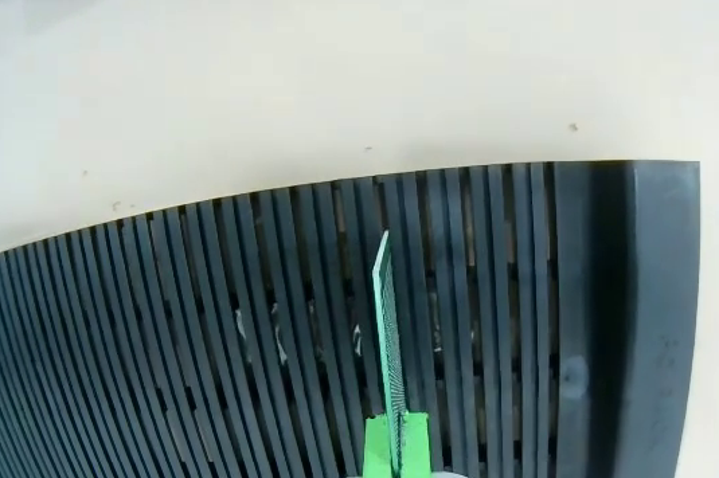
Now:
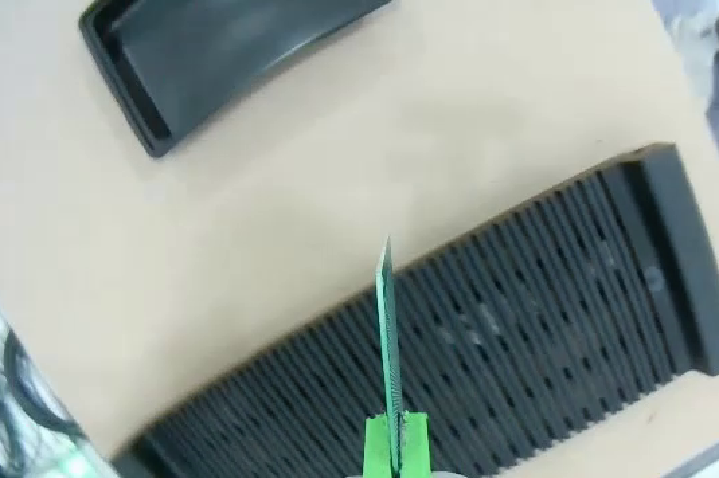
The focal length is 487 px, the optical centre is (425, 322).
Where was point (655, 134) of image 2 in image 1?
[664, 163]
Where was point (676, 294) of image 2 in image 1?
[599, 416]
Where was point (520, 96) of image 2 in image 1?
[475, 20]
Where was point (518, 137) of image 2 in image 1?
[444, 76]
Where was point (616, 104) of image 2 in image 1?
[621, 91]
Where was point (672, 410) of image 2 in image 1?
out of view
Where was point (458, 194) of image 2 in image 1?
[319, 126]
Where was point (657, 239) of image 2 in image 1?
[603, 316]
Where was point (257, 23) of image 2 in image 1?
out of view
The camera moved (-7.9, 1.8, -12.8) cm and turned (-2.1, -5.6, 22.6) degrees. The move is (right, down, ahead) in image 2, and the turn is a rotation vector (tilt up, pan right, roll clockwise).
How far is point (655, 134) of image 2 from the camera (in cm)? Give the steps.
Same point in image 1: (664, 163)
Lens distortion: too large to triangulate
Depth ≈ 31.3 cm
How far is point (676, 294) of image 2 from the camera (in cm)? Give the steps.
Same point in image 1: (599, 416)
Lens distortion: too large to triangulate
Depth ≈ 31.6 cm
